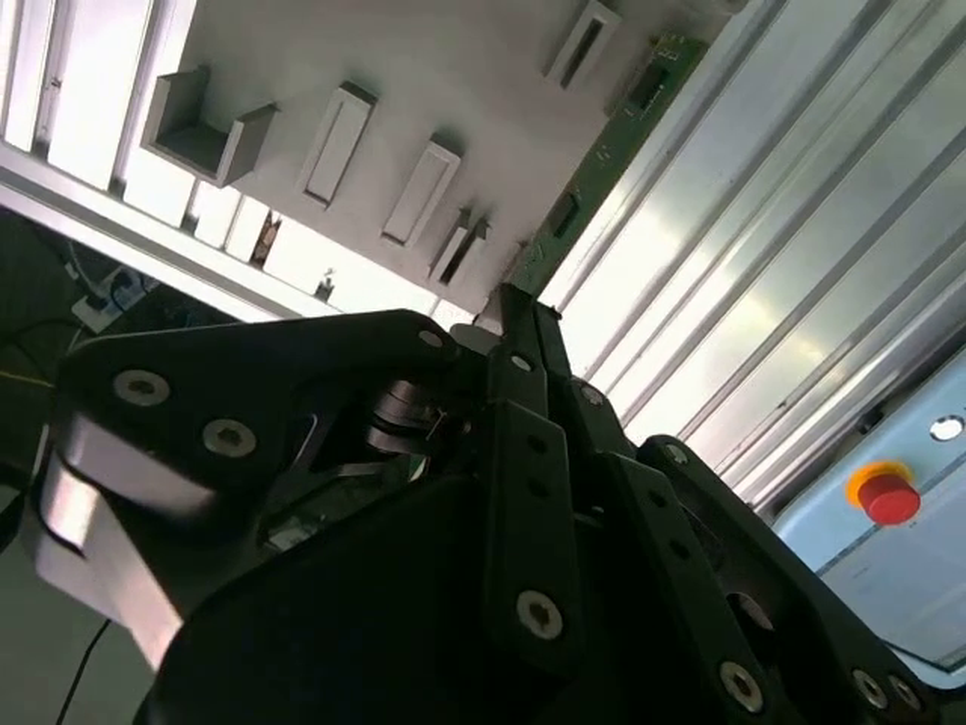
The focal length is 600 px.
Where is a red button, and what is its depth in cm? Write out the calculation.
Pixel: (891, 502)
Endpoints: (870, 480), (909, 520)
Apparent span = √((909 − 870)² + (520 − 480)²) = 56 px
Actual span ≈ 3.0 cm
Distance = focal length × actual span / apparent span = 600 × 3.0 / 56 = 32.1 cm
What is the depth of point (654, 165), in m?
0.300
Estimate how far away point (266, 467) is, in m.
0.073
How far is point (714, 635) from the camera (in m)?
0.072
